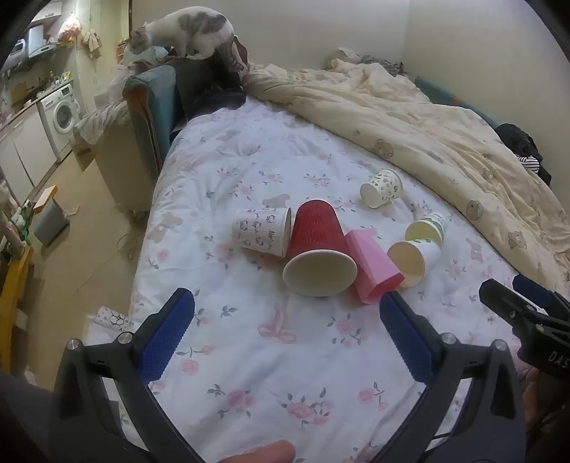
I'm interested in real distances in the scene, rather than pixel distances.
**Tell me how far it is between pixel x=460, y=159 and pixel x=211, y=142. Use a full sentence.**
A string stretched from pixel x=460, y=159 to pixel x=211, y=142 would measure 29.2 inches.

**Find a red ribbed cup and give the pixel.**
x=318, y=249

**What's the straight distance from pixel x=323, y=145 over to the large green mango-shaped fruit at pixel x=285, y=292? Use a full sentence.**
I don't see the large green mango-shaped fruit anywhere in the frame.

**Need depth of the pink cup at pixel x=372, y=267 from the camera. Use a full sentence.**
Seen from the camera, the pink cup at pixel x=372, y=267 lies at a depth of 10.1 inches.

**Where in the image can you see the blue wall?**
I can't tell, because I don't see any blue wall.

